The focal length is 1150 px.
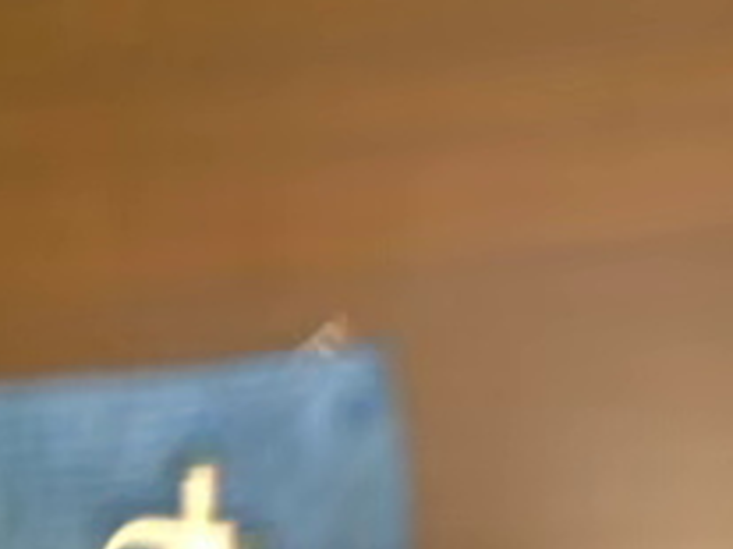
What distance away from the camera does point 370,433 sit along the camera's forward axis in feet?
1.37

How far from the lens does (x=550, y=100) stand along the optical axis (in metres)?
0.45

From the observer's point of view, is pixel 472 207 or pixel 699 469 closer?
pixel 699 469

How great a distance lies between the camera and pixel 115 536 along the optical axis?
1.295ft

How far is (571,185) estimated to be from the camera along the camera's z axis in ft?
1.46

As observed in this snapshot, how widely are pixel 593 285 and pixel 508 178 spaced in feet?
0.17

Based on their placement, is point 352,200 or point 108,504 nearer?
point 108,504

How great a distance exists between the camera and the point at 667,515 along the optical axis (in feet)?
1.35

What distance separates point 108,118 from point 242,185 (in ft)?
0.21

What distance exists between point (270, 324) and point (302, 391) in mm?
31

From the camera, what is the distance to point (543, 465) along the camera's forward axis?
0.42 meters

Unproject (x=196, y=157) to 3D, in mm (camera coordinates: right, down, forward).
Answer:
(-68, -45, 456)

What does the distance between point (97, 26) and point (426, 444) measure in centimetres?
21.6

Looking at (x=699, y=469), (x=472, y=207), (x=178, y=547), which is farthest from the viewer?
(x=472, y=207)

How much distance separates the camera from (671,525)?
411 mm

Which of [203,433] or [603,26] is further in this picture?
[603,26]

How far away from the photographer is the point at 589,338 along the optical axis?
43.0cm

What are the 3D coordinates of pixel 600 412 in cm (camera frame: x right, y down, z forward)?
(8.5, 5.1, 42.2)

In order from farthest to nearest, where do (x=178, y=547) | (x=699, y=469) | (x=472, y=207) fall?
(x=472, y=207) > (x=699, y=469) > (x=178, y=547)

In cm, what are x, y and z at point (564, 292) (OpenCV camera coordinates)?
(7.3, 0.7, 43.5)

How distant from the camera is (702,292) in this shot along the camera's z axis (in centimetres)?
43.2

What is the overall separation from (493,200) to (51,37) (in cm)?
19.2

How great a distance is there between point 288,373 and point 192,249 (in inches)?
2.54
